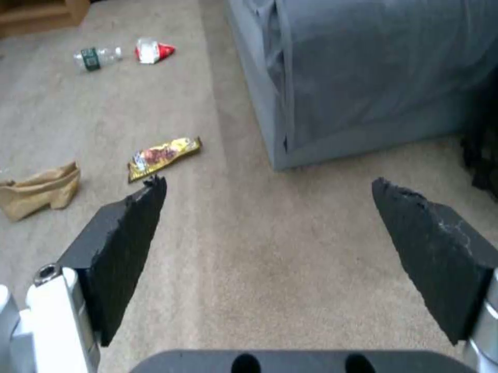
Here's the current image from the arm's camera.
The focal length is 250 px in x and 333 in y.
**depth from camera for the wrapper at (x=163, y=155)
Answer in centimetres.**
I'd estimate 69.0 centimetres.

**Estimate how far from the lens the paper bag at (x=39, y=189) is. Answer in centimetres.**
The paper bag at (x=39, y=189) sits about 60.5 centimetres away.

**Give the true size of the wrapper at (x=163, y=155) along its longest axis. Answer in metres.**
That's around 0.198 metres.

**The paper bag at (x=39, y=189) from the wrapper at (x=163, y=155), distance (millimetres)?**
Approximately 294 millimetres.

